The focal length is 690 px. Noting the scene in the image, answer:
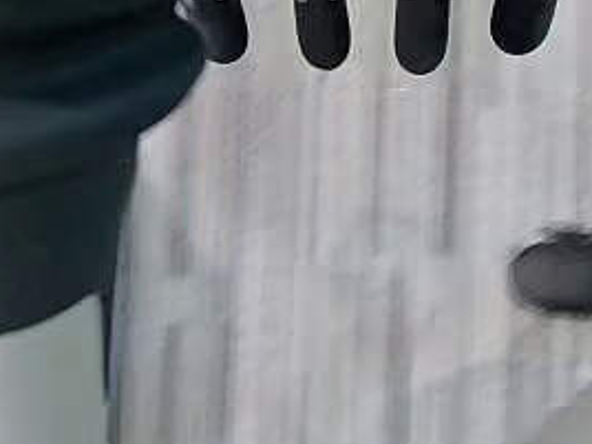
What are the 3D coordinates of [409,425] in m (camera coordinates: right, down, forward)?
(0.105, 0.188, 0.635)

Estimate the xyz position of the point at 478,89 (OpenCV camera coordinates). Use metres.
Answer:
(0.165, -0.120, 0.619)

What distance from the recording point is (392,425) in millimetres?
642

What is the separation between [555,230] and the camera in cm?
58.8

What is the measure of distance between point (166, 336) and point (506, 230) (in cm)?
34.4

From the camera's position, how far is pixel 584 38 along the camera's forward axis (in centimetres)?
58.7

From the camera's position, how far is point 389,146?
649 millimetres

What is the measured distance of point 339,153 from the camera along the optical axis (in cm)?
67.0

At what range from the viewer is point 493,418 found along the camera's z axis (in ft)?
1.975

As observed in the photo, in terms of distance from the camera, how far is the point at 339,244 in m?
0.669

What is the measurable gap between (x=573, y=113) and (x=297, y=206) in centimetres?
27.2

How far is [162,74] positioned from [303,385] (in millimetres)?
643

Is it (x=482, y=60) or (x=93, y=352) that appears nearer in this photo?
(x=93, y=352)

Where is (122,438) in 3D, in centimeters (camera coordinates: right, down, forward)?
(-15.6, 19.7, 65.4)

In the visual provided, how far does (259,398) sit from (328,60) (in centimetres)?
56.2

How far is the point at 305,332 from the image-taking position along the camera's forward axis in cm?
68.3

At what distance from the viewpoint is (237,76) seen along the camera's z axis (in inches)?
28.34

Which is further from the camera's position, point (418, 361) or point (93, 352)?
point (418, 361)

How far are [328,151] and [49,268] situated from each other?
0.620 meters

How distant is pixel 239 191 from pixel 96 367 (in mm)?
649

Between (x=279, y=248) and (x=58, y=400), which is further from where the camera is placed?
(x=279, y=248)
